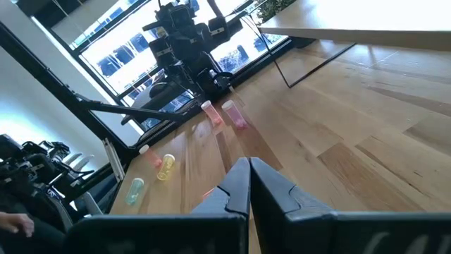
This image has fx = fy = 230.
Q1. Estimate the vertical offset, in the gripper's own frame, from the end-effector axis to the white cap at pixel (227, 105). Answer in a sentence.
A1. It's 8.6 cm down.

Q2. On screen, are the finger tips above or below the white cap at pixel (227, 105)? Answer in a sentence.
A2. The finger tips appear below the white cap at pixel (227, 105) in the picture.

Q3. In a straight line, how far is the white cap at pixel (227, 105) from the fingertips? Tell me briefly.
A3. 44.3 cm away.

